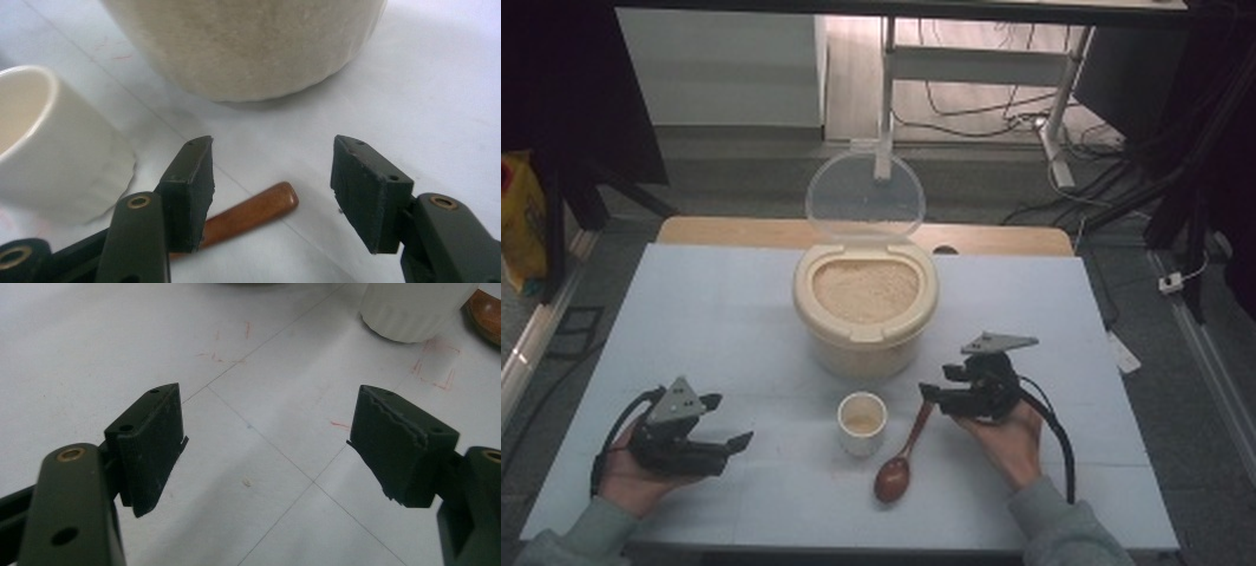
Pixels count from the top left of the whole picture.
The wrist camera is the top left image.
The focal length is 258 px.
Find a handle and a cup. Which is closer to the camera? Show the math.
Handle: at (254, 212), depth ~ 13.0 cm
Cup: at (53, 142), depth ~ 10.7 cm
Depths: 10.7 < 13.0
Closer: cup
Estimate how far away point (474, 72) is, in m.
0.155
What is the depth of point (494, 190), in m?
0.120
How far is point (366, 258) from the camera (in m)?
0.115
